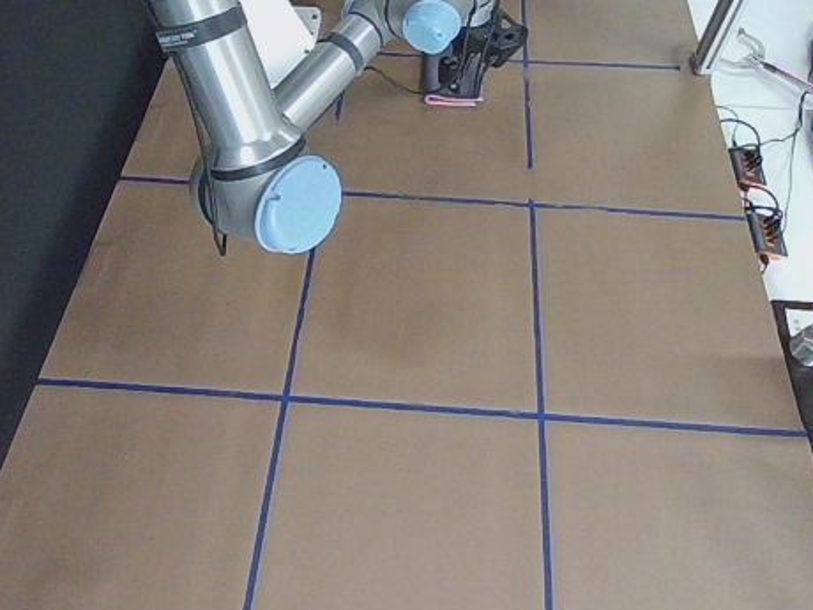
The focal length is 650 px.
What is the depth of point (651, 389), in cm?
103.1
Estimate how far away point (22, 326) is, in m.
1.16
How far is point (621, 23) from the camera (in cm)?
154.2
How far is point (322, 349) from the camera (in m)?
1.07
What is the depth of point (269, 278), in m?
1.15
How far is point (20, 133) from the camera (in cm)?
109.0
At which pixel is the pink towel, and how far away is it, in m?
(433, 99), 1.378 m
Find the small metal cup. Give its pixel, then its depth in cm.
(812, 345), 107.8 cm
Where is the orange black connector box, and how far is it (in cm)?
(746, 161), 138.1 cm
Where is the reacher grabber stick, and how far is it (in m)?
(757, 59), 1.594 m
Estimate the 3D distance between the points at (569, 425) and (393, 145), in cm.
62.5
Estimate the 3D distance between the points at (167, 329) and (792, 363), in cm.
103.7
